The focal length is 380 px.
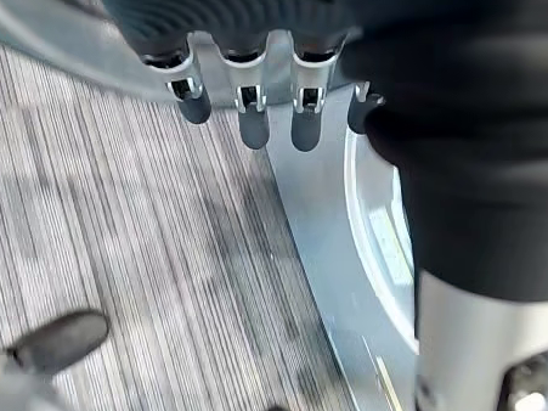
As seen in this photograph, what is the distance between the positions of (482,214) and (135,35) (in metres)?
0.08

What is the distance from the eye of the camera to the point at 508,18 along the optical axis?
0.04m

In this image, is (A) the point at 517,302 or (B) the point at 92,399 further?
(B) the point at 92,399

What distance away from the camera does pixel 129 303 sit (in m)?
0.55

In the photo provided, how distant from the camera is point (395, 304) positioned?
0.40 m

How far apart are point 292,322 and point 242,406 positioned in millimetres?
142

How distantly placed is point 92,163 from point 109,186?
42 mm

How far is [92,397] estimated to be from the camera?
51.2 cm

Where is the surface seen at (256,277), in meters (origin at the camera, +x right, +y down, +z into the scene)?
(-0.027, 0.118, 0.621)

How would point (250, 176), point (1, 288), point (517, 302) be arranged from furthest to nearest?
point (250, 176) > point (1, 288) > point (517, 302)

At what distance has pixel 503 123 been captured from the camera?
0.168ft

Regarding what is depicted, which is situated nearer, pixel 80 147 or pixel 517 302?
pixel 517 302

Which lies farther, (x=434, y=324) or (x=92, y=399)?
(x=92, y=399)

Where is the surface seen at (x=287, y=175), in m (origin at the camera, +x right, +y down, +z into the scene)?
(0.021, -0.045, 0.566)

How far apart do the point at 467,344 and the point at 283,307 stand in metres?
0.57

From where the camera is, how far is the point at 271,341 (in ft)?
2.00

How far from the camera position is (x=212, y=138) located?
645 millimetres

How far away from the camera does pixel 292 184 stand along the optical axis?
557mm

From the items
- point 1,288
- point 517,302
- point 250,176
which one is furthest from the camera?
point 250,176

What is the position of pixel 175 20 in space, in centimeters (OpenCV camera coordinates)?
(-2.0, -3.9, 8.0)

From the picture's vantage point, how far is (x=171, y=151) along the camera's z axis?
2.015 ft

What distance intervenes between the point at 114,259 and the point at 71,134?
195mm

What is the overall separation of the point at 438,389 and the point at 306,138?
15.5 cm
